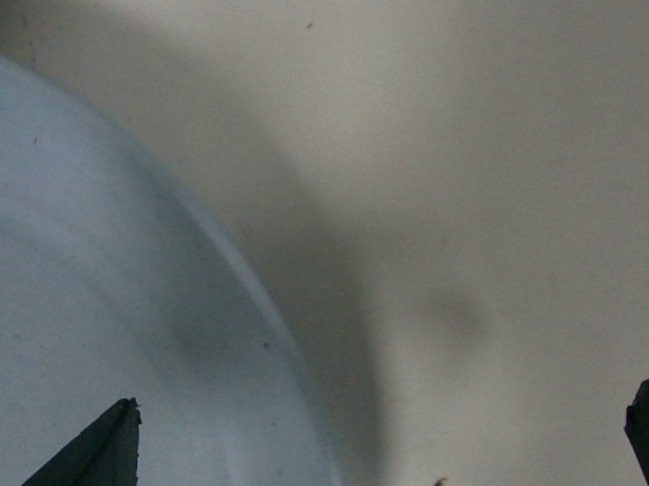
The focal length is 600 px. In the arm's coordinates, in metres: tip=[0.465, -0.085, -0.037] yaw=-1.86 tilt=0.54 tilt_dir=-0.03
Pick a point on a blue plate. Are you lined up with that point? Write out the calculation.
Blue plate: pixel (8, 350)
Going straight down, the gripper lands at: (368, 367)
Error right in the picture ≈ -0.083 m
Error up in the picture ≈ 0.001 m
Picture right, in the arm's axes = (cos(yaw), sin(yaw)) = (cos(-1.86), sin(-1.86)) = (-0.285, -0.958)
Picture up, in the arm's axes = (-sin(yaw), cos(yaw)) = (0.958, -0.285)
Move = error right × picture right + error up × picture up = -0.083 × (-0.285, -0.958) + 0.001 × (0.958, -0.285) = (0.025, 0.079) m
Target = tip + move = (0.465, -0.085) + (0.025, 0.079) = (0.490, -0.006) m
Distance to move = √(0.025² + 0.079²) = 0.083 m
Lined up (within 0.02 m)? 0.083 ≥ 0.02, so no
